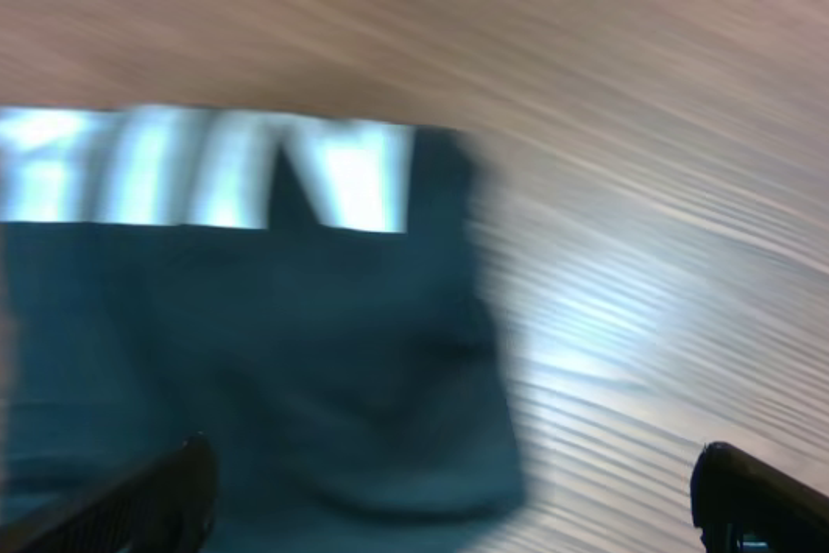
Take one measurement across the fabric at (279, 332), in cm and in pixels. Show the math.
Physical size ≈ 21.7 cm
Edge pixels: (19, 332), (499, 332)
Apparent size = 499 − 19 = 480 px
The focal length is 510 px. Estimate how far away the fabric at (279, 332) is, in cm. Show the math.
Depth = focal length × physical size ÷ apparent size = 510 × 21.7 ÷ 480 = 23.1 cm
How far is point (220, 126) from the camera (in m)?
0.228
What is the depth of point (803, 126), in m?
0.247
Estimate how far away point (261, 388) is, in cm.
23.2
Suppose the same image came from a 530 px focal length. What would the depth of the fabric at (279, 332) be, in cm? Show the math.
Depth = focal length × physical size ÷ apparent size = 530 × 21.7 ÷ 480 = 24.0 cm
